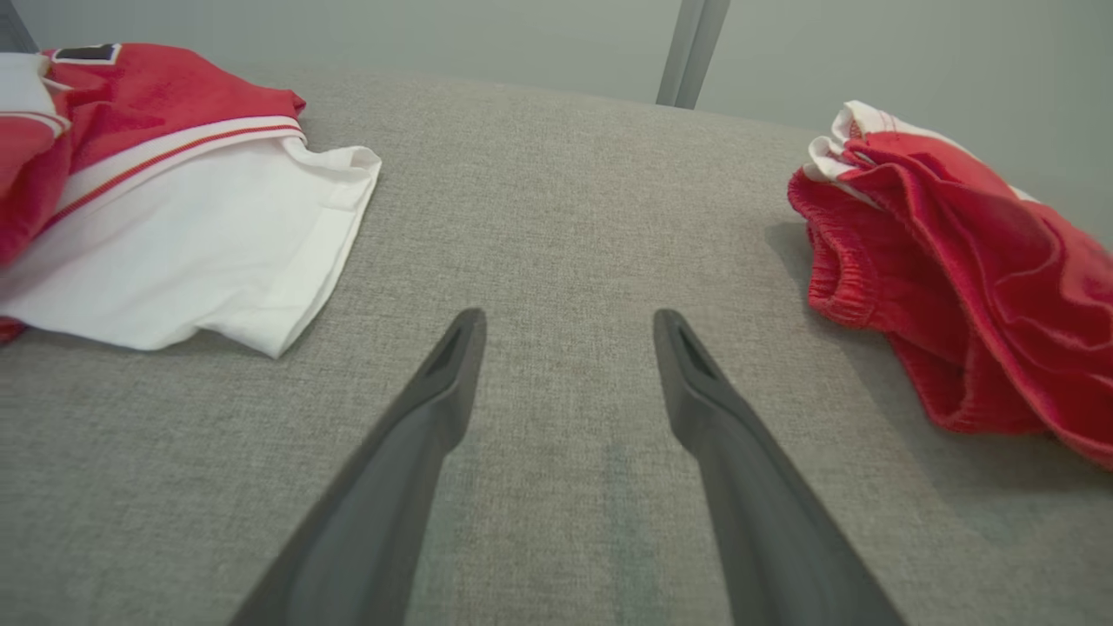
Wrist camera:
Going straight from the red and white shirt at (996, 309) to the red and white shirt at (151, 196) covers 0.310 meters.
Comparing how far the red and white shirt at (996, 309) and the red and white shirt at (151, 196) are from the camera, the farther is the red and white shirt at (151, 196).
